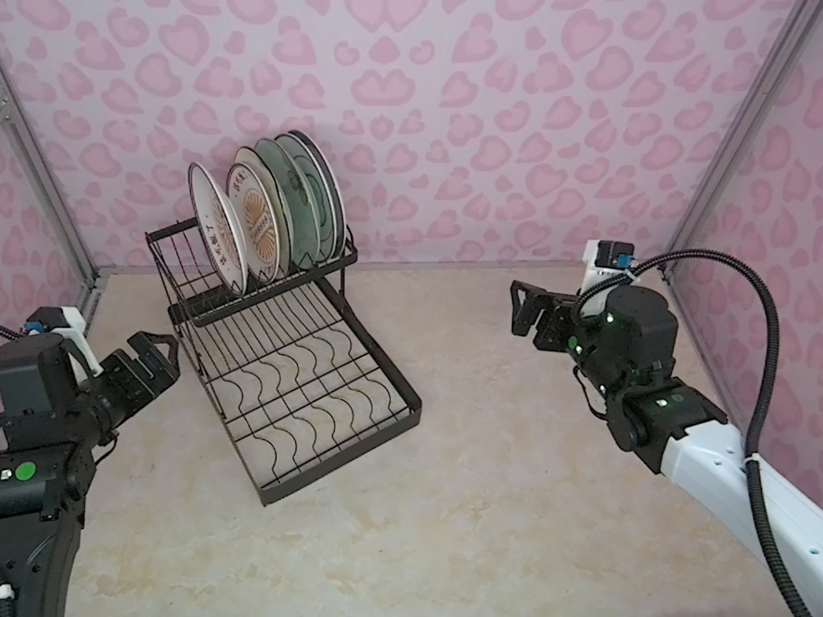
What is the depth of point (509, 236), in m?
1.221
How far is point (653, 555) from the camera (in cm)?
87.0
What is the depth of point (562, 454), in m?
0.972
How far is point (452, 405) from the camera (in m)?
1.035
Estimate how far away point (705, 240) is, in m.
1.168
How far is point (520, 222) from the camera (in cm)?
118.9
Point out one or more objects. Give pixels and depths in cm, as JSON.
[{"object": "white plate quatrefoil emblem", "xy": [327, 245], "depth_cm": 88.4}, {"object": "dark green rim plate", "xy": [340, 223], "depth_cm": 85.6}, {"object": "black wire dish rack", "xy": [317, 388], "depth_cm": 103.5}]
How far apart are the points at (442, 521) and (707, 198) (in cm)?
76.4
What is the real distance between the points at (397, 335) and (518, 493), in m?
0.352
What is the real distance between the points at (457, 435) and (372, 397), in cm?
15.2
